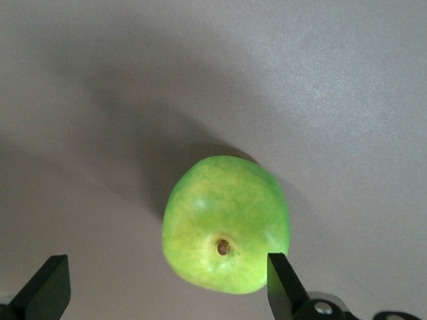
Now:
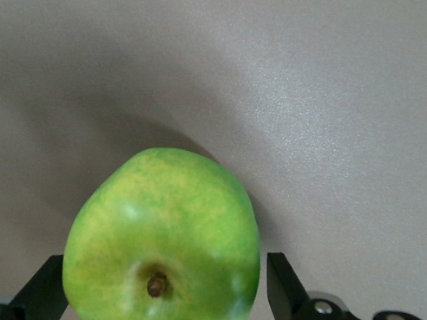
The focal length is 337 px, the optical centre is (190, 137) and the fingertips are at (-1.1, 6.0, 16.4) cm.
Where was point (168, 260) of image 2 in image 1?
[229, 232]
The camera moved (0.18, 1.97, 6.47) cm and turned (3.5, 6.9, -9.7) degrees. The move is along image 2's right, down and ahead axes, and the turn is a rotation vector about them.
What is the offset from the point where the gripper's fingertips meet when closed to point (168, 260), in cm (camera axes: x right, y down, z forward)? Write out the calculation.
In image 1: (229, 232)
Lens distortion: small
Without the rotation = (229, 232) rotated by (-3.5, -6.9, 9.7) degrees = (170, 256)
Shift in y = 256 - 260 = -4 px, too small to triangulate
Depth ≈ 11.8 cm
Right of the camera = (x - centre x) × depth / focal length = (168 - 190) × 11.8 / 337 = -0.8 cm
Down from the camera = (y - centre y) × depth / focal length = (260 - 137) × 11.8 / 337 = 4.3 cm
From the fingertips = (right, down, depth) - fingertips = (-0.8, 4.3, 11.8) - (-1.1, 6.0, 16.4) = (0.3, -1.7, -4.6) cm
Would the fingertips close on that exact spot? no
